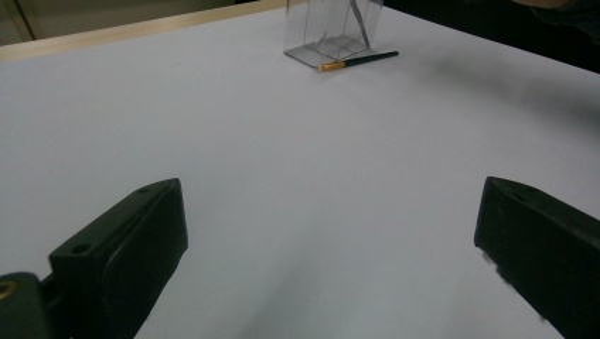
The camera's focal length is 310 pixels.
camera-to-point at (525,158) distance: 28.5cm
camera-to-point at (67,31) distance: 123.0cm
3D distance between the point at (54,24) and the point at (67,31): 4.6cm
estimated depth of the point at (259,222): 19.5cm
measured depth of the point at (51,164): 20.9cm
more remote of the point at (54,24) and the point at (500,170): the point at (54,24)
the point at (343,44) depth: 37.5cm
